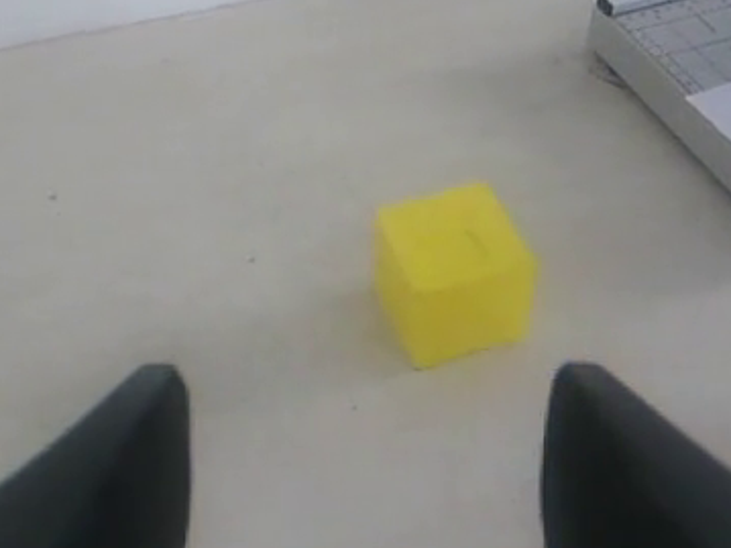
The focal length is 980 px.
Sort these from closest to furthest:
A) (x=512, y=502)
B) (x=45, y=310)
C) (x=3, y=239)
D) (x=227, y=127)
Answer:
(x=512, y=502)
(x=45, y=310)
(x=3, y=239)
(x=227, y=127)

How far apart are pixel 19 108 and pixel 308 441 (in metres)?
0.323

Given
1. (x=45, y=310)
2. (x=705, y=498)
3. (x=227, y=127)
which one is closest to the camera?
(x=705, y=498)

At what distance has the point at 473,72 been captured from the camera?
2.183 ft

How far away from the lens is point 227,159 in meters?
0.608

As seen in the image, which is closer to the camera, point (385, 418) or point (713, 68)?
point (385, 418)

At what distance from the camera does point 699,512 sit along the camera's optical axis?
8.9cm

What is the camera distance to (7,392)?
498 millimetres

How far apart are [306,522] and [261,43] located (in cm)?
36.9

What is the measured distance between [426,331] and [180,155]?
22.1 cm

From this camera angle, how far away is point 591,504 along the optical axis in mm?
108

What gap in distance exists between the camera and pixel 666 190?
23.05 inches

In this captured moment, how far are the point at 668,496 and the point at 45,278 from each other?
19.65 inches

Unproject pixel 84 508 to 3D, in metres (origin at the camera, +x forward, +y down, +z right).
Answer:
(0.090, 0.021, -0.025)

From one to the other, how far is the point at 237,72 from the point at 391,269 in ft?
0.808

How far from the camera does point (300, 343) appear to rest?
51.4 cm

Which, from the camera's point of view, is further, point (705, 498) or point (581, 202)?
point (581, 202)

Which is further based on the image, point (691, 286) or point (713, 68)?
point (713, 68)

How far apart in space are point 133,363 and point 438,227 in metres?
0.172

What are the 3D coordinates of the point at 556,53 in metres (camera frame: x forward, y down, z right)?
(0.676, -0.153, 0.134)

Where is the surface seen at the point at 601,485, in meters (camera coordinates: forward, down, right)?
(0.105, 0.022, 0.025)

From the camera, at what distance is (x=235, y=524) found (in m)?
0.449

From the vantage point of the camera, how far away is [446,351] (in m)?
0.497
